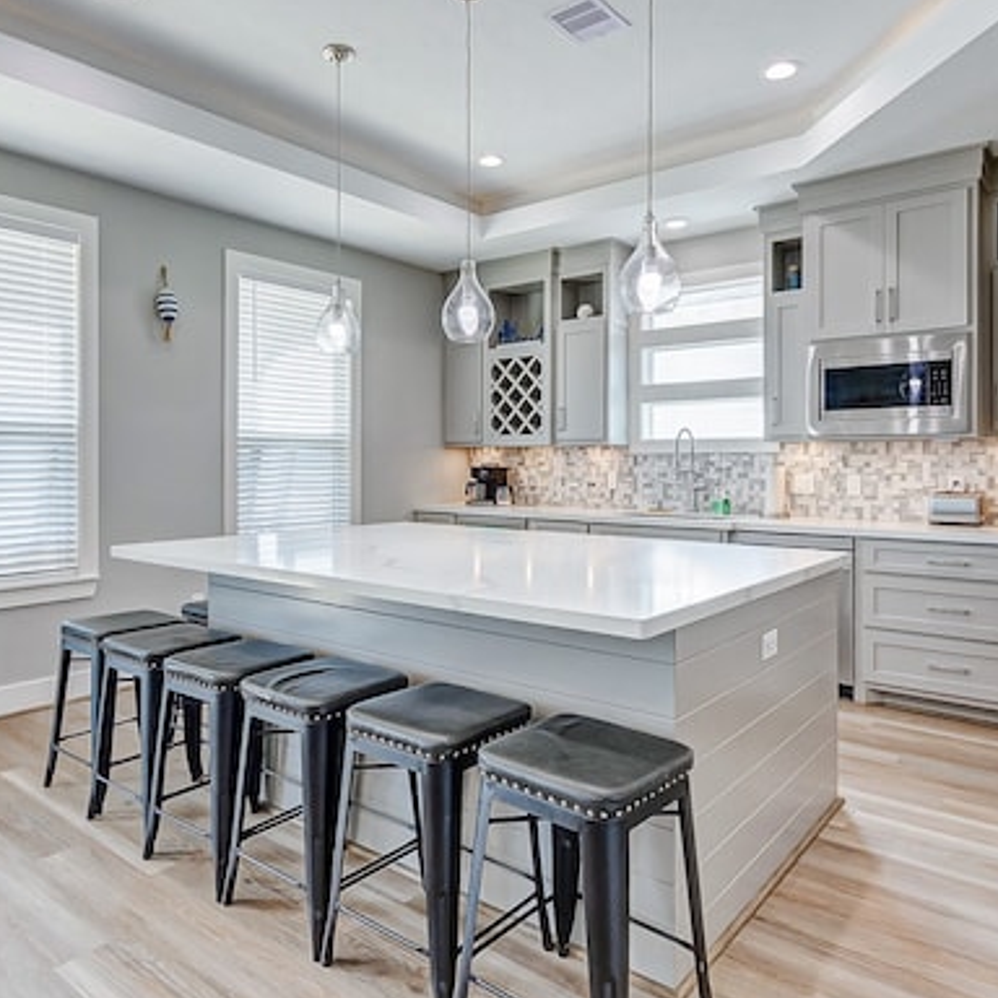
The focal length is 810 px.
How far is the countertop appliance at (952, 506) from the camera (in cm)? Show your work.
Edge pixels: (927, 507), (982, 509)
Real size ~ 27.8 cm
Apparent size = sqrt((982 - 927)**2 + (509 - 507)**2) = 55 px
Distance from the camera = focal length * real size / apparent size = 810 * 27.8 / 55 = 409.4 cm
